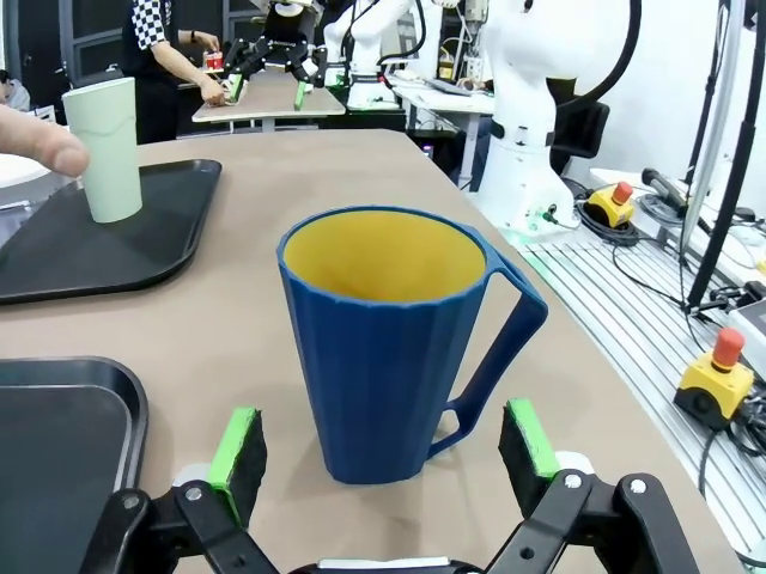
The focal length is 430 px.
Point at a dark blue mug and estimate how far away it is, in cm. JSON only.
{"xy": [389, 353], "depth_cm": 13.6}
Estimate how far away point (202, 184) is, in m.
0.516
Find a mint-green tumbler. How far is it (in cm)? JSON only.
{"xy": [103, 148], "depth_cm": 37.9}
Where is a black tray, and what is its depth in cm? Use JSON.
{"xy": [144, 245], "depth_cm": 37.6}
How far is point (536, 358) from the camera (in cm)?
27.9
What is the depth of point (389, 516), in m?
0.181
